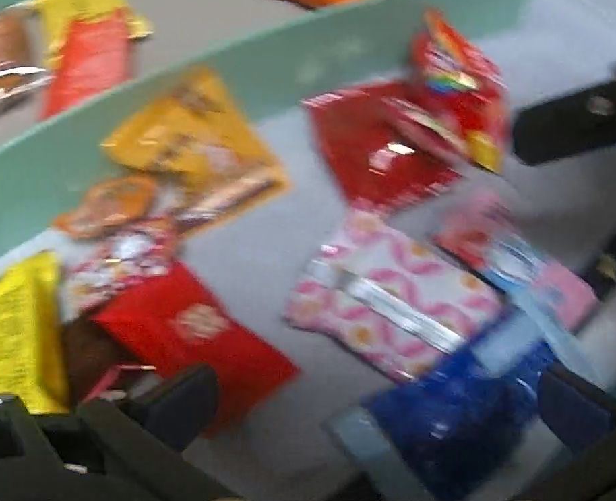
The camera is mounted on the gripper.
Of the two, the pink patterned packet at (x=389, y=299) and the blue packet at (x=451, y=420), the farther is the pink patterned packet.
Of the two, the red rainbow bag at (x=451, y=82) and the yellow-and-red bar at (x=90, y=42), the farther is the yellow-and-red bar.
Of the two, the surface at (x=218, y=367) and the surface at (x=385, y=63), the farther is the surface at (x=385, y=63).
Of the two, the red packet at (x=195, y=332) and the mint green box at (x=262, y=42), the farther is the mint green box.
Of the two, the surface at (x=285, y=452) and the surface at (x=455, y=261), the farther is the surface at (x=455, y=261).
